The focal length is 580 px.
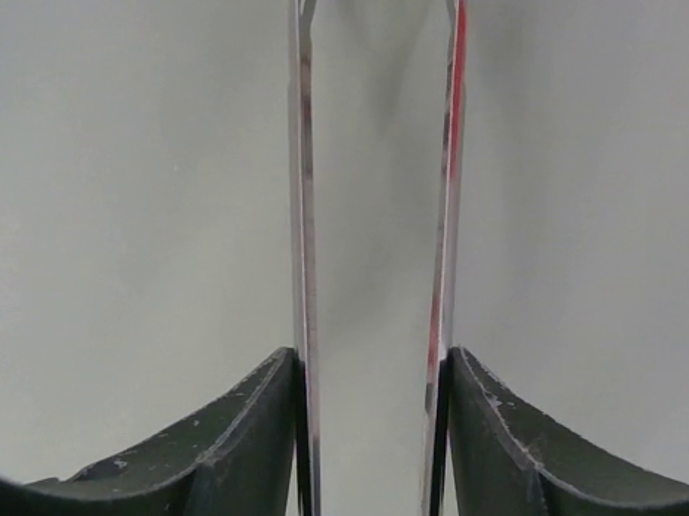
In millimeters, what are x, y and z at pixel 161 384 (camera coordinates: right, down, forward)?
(-73, 51, 235)

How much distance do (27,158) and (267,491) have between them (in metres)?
0.178

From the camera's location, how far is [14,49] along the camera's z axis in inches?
8.43

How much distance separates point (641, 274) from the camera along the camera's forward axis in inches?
8.52

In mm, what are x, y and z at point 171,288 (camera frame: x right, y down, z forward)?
(-66, 12, 227)

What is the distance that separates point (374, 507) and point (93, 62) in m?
0.204

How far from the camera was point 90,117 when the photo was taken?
21.7 centimetres

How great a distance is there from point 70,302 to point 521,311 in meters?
0.176

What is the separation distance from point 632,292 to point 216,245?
162 millimetres

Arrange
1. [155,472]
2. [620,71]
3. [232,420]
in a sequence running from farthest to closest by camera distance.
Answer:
1. [620,71]
2. [232,420]
3. [155,472]

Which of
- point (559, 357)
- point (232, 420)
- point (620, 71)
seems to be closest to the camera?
point (232, 420)

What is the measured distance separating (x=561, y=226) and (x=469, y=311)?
48mm

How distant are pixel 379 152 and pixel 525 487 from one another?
0.160 meters

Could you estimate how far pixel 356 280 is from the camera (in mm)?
223

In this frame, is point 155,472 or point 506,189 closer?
point 155,472

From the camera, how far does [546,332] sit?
0.730ft

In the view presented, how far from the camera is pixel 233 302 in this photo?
0.227m

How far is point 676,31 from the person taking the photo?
0.200 meters

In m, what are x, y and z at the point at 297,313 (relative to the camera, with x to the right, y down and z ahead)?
(-0.018, 0.022, 0.226)

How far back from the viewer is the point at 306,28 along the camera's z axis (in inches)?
8.17

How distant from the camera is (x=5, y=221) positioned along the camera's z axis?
22.6cm

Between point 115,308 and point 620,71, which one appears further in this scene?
point 115,308

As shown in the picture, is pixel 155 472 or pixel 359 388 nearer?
pixel 155 472
